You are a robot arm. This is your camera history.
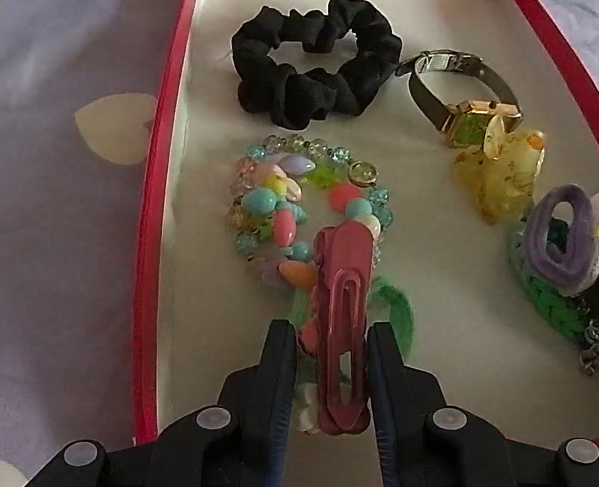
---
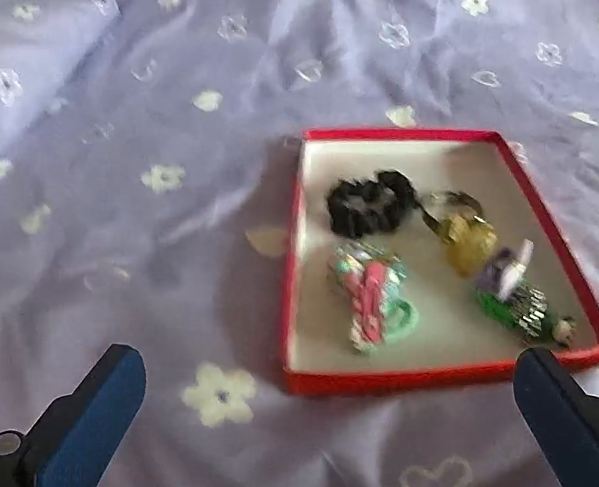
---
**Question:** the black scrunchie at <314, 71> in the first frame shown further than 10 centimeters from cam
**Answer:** yes

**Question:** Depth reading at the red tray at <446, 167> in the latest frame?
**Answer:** By my estimate, the red tray at <446, 167> in the latest frame is 42.8 centimeters from the camera.

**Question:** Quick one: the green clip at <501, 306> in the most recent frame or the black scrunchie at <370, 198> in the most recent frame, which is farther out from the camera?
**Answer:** Given the black scrunchie at <370, 198> in the most recent frame and the green clip at <501, 306> in the most recent frame, the farther one from the lens is the black scrunchie.

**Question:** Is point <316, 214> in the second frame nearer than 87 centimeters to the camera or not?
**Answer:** yes

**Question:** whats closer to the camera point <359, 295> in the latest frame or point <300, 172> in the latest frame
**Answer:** Of point <359, 295> in the latest frame and point <300, 172> in the latest frame, the camera is closer to point <359, 295> in the latest frame.

